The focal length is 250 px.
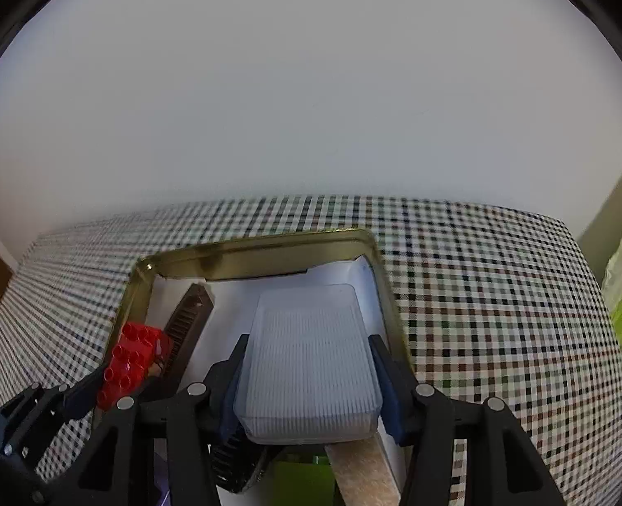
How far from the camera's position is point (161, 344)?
15.8cm

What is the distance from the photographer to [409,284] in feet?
0.779

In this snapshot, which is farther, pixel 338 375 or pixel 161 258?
pixel 161 258

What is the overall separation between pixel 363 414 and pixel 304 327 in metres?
0.054

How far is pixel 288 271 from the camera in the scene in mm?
247

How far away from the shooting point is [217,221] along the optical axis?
32.8cm

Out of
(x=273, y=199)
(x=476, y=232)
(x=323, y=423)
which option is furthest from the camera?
(x=273, y=199)

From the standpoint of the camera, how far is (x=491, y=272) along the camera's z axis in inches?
9.30

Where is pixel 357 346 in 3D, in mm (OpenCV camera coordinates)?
(22, 44, 112)

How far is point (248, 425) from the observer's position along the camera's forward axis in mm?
81

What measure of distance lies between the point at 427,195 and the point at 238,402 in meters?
0.344

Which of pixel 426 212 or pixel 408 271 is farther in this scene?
pixel 426 212

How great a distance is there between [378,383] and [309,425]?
0.110 ft

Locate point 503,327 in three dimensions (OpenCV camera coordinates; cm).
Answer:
(19.0, 6.9, 18.9)

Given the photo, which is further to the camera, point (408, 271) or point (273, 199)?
point (273, 199)

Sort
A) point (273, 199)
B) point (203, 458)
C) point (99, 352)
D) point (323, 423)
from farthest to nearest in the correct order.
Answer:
point (273, 199) → point (99, 352) → point (323, 423) → point (203, 458)

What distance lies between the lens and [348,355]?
0.108 meters

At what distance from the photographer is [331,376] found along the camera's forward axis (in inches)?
3.90

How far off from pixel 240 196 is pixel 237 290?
183 mm

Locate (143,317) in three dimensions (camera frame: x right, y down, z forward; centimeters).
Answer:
(-17.8, 6.6, 22.1)

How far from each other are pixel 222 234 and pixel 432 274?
0.831 feet

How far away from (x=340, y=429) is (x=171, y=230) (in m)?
0.340

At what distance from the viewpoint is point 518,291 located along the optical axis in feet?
0.702
